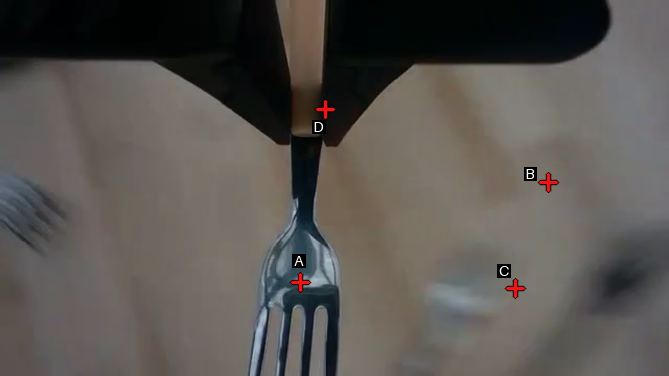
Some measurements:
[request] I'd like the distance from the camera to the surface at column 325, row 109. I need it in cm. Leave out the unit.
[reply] 7.8
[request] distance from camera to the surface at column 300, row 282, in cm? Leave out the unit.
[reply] 9.1
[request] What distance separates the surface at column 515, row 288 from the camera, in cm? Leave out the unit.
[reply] 19.9
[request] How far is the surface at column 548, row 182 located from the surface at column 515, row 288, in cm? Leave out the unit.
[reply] 7.0
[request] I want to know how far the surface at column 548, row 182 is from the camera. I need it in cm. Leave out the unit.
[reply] 21.2
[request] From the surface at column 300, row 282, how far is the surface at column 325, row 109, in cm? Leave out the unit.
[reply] 4.6
